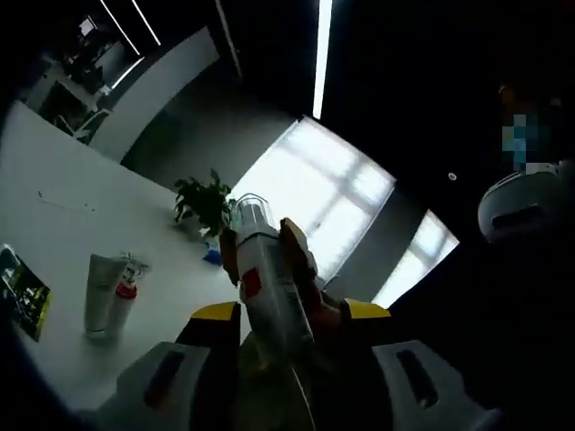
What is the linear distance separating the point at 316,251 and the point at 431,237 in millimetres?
1827

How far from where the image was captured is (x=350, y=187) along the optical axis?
250.9cm

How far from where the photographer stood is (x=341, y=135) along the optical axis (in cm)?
256.2

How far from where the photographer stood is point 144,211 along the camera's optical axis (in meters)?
0.713

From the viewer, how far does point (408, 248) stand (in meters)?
2.301

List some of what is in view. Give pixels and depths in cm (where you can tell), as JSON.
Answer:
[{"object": "white spray bottle", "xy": [268, 287], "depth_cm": 10.2}, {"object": "dark booklet", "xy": [25, 295]}, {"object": "white tube", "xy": [102, 295]}, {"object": "white table", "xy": [78, 225]}, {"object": "red band", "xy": [126, 295]}, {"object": "potted plant", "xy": [206, 204], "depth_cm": 94.6}]

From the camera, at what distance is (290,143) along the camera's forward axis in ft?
8.757

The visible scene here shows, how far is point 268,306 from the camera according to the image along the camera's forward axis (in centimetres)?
9.5

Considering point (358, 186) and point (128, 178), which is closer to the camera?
point (128, 178)

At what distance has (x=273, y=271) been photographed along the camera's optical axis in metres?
0.110

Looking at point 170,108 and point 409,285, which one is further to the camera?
point 170,108

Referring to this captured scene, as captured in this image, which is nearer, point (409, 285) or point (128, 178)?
point (128, 178)

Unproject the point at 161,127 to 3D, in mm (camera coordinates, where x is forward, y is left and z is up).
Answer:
(2696, 2309, 1594)

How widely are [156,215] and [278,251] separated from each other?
3.039ft

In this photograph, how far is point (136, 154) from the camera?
2633 millimetres

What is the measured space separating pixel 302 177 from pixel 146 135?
10.002 ft

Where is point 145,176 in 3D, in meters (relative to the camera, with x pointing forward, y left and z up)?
(2.579, 2.429, 0.653)

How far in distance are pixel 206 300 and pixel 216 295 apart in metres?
0.084
